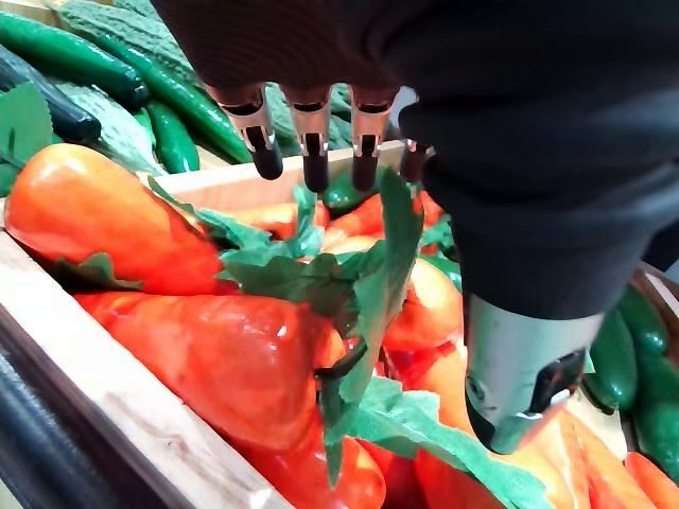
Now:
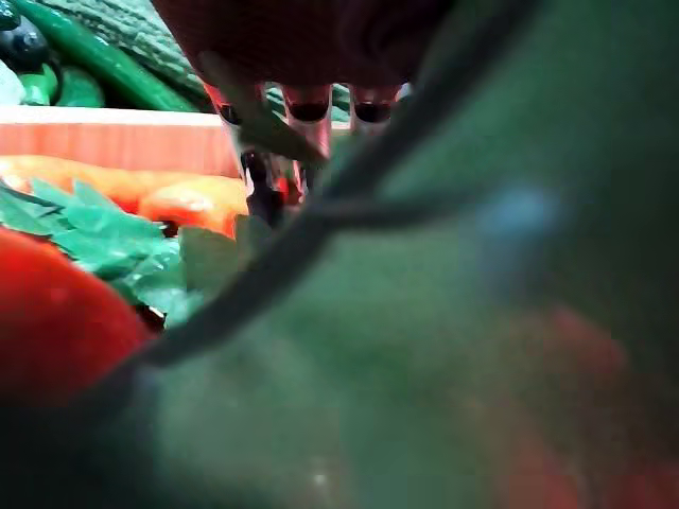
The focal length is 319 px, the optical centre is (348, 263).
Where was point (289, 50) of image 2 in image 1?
on the gripper
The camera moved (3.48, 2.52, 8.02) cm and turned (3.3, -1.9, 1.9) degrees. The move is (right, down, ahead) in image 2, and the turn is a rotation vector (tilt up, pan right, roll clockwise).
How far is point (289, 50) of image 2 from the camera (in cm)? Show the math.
Match in image 1: it moves with the camera, so can't triangulate
Depth ≈ 6.4 cm
